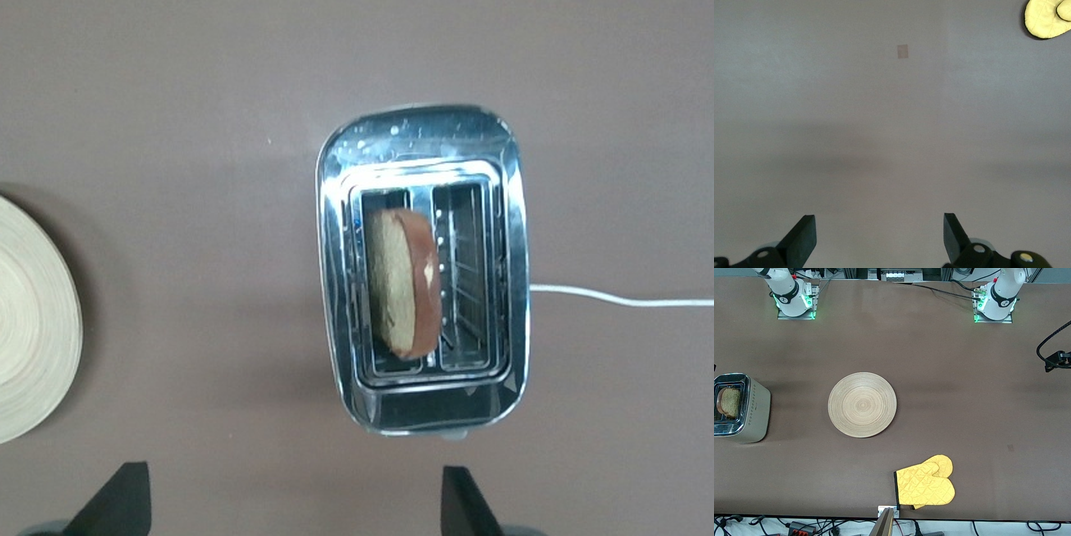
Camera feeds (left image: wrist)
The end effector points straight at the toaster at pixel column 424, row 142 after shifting 8 centimeters to the right and 15 centimeters up.
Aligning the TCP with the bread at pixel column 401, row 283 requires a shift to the right.
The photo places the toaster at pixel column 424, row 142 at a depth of 35 centimeters.
